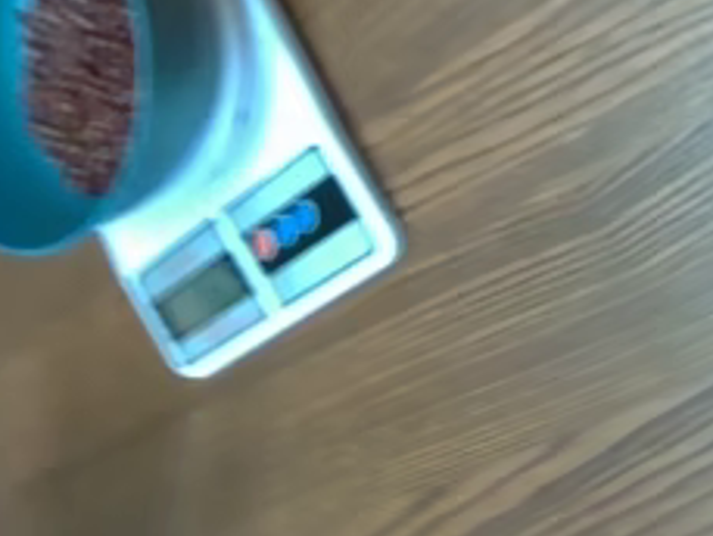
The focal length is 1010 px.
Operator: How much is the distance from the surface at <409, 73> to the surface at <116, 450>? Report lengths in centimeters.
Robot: Around 28.6 centimeters
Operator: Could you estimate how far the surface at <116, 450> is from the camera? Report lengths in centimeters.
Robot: Around 59.2 centimeters
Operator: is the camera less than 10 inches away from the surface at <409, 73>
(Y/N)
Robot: N
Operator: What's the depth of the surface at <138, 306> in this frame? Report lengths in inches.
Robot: Around 22.2 inches
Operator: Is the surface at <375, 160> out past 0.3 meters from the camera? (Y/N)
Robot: Y
